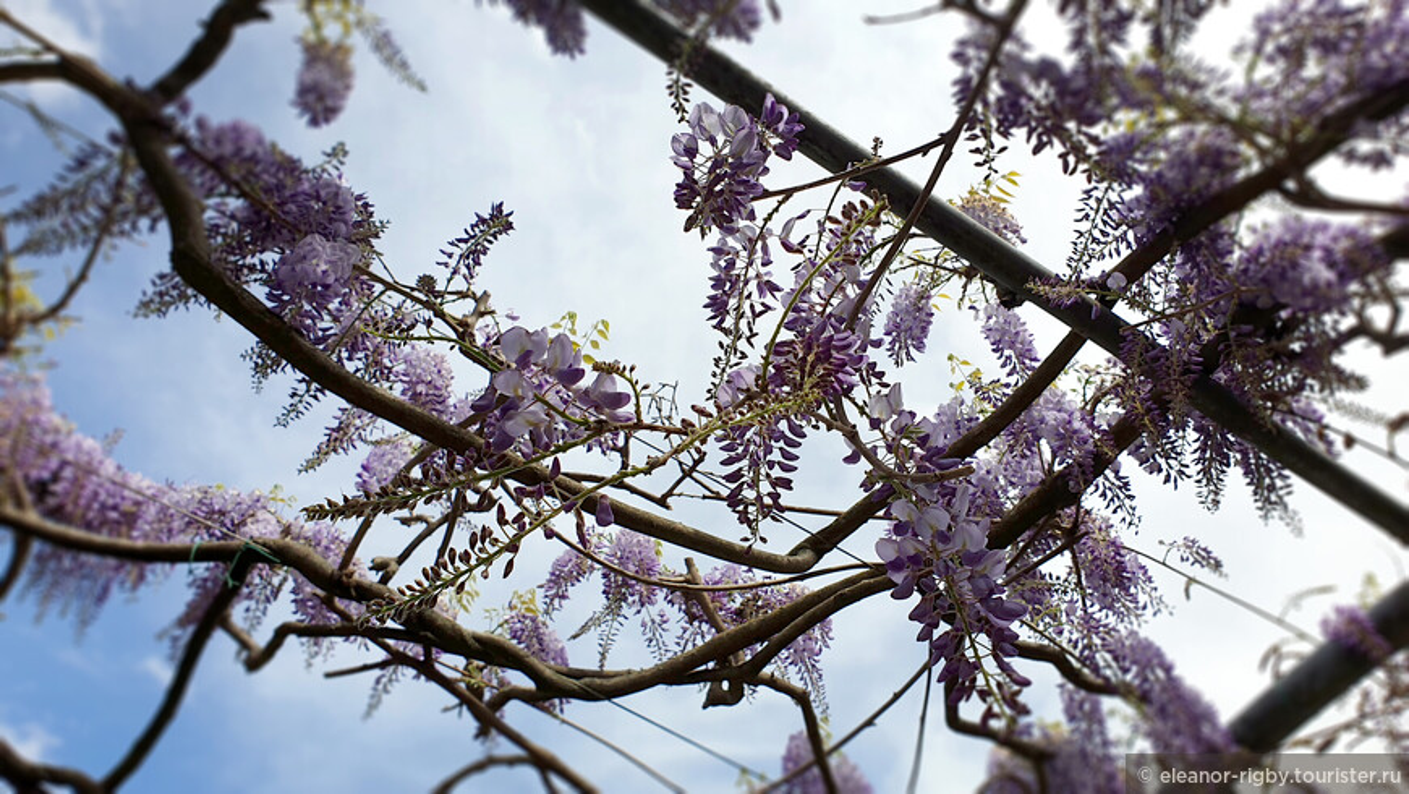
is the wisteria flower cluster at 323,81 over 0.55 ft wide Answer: no
